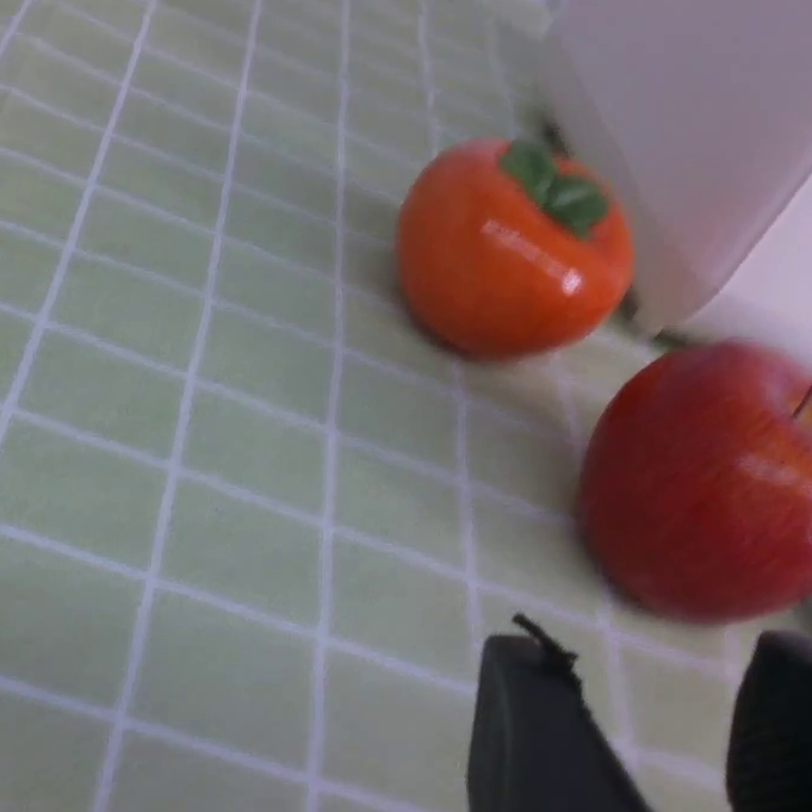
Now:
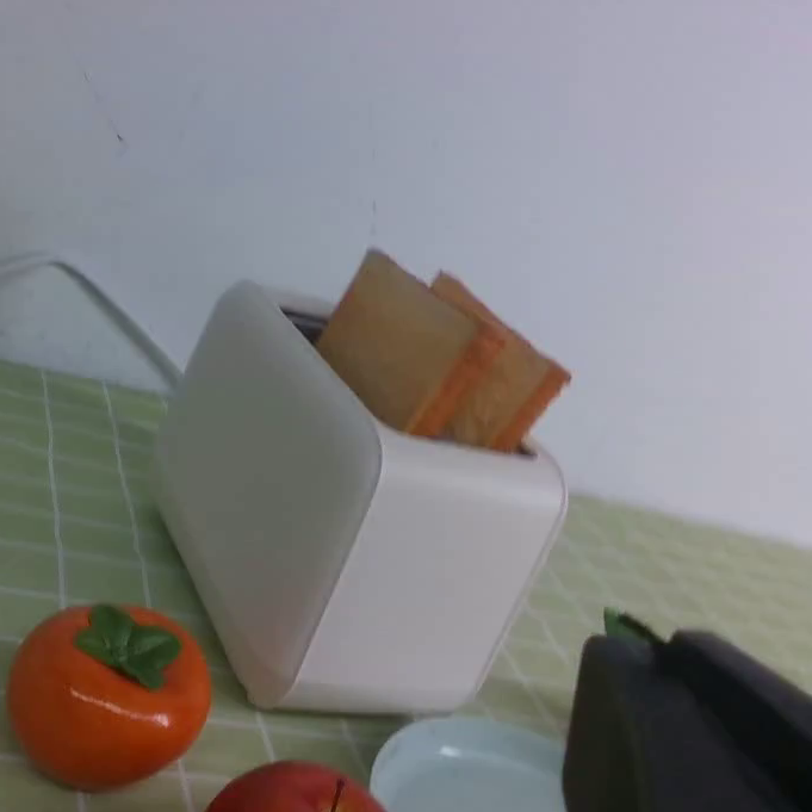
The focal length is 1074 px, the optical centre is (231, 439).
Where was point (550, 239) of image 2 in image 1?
out of view
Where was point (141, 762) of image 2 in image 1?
[540, 330]
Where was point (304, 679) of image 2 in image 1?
[731, 291]
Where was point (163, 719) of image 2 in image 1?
[583, 281]
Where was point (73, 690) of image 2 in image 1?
[487, 224]
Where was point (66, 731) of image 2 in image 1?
[469, 270]
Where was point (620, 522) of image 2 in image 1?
out of view
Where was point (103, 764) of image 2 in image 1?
[501, 318]
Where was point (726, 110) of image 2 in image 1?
out of view
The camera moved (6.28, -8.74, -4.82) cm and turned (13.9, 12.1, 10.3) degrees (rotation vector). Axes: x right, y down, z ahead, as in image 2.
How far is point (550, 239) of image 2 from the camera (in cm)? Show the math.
Same point in image 1: out of view, so can't triangulate
Estimated depth ≈ 85.5 cm
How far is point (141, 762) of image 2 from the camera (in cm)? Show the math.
Same point in image 1: (540, 330)
Lens distortion: small
Corrected for the turn = (540, 330) rotated by (-13.9, -12.1, -10.3) degrees = (305, 559)
Disparity in y = 559 - 762 = -203 px
Pixels from centre = 559 - 439 = 120 px
Depth = (focal length * move down - pixels from centre * move ahead) / disparity = (1074 * (-8.74) - 120 * (-4.82)) / (-203) = (-9386.76 - (-578.4)) / (-203) = -8808.36 / (-203) = 43.4 cm
